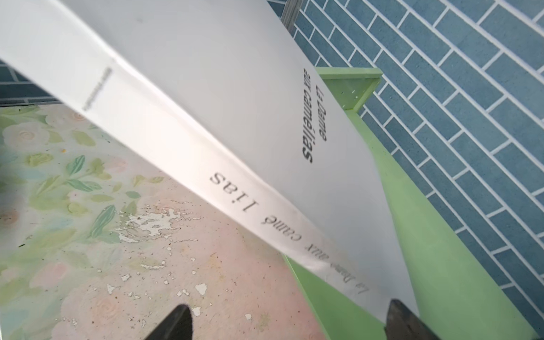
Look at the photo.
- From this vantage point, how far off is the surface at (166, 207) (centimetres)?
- Roughly 51.3 cm
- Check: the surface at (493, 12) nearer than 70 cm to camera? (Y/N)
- Y
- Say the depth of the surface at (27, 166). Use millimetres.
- Roughly 470 mm
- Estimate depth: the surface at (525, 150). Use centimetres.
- Roughly 39.9 cm
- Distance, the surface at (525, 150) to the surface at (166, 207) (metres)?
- Roughly 0.686 m
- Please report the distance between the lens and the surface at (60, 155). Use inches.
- Roughly 19.7 in
